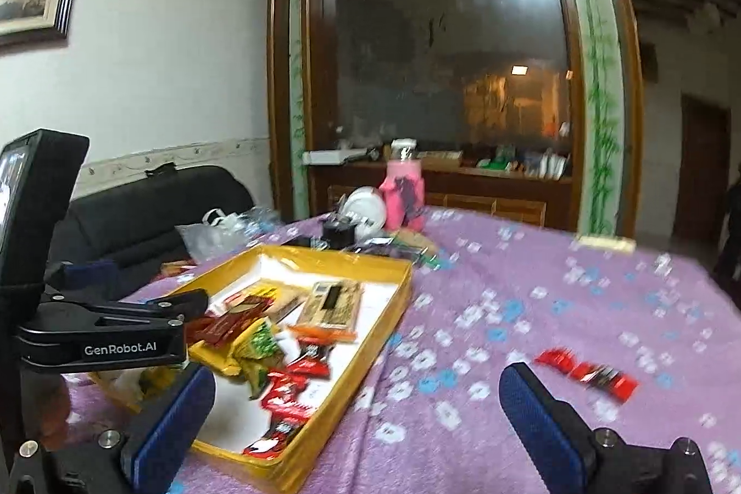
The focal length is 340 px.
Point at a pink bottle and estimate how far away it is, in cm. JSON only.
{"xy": [402, 188], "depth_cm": 60.8}
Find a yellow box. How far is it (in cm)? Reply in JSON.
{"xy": [280, 476], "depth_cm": 15.2}
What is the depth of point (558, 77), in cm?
104.8
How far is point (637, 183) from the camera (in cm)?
92.5
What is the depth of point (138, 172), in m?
1.282
